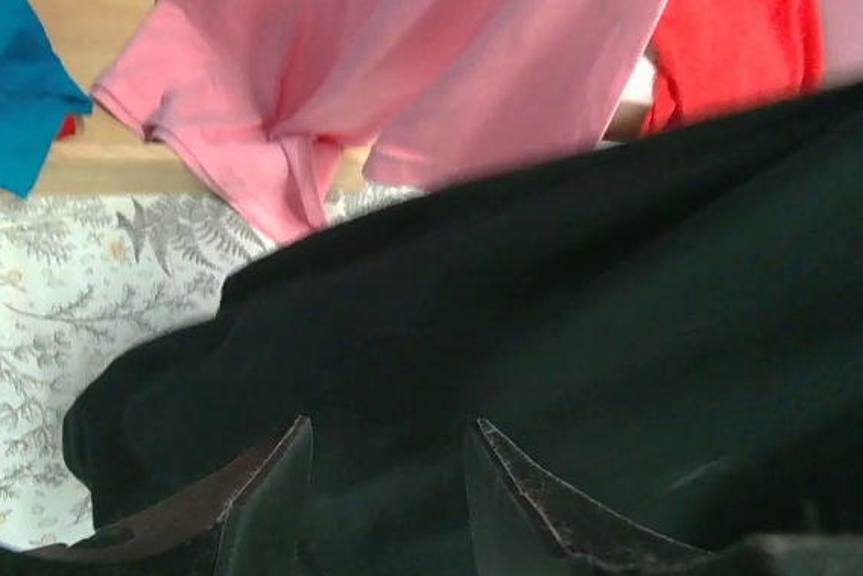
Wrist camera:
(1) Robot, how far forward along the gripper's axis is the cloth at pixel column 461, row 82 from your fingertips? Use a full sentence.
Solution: Along the gripper's pointing direction, the cloth at pixel column 461, row 82 lies ahead of the fingertips by 10.2 inches.
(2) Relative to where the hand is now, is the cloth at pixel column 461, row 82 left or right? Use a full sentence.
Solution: To center on the cloth at pixel column 461, row 82, the arm must translate right.
